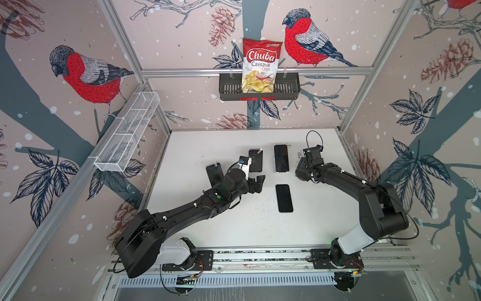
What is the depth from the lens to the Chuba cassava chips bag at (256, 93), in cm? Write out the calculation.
True size ≈ 15.3 cm
Edges: (241, 93), (272, 93)
Size in pixels = 272 - 241 = 31 px
Focal length ≈ 180 px
Distance from the camera = focal length × true size / size in pixels = 180 × 15.3 / 31 = 88.8 cm
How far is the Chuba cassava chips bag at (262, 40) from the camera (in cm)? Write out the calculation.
True size ≈ 18.4 cm
Edges: (243, 37), (282, 43)
Size in pixels = √((282 - 243)² + (43 - 37)²) = 39 px
Distance from the camera = focal length × true size / size in pixels = 180 × 18.4 / 39 = 84.9 cm
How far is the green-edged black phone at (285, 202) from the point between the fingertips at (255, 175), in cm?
23.2
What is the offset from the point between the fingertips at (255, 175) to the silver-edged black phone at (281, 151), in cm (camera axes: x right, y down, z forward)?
14.4, -10.3, 15.8
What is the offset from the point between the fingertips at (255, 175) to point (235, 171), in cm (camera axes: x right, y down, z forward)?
-8.1, -4.3, -17.6
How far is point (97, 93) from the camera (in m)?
0.707
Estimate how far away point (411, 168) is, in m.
0.746
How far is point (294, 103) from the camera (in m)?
1.148
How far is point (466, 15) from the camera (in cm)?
54.9
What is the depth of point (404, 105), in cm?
76.4
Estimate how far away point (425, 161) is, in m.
0.683
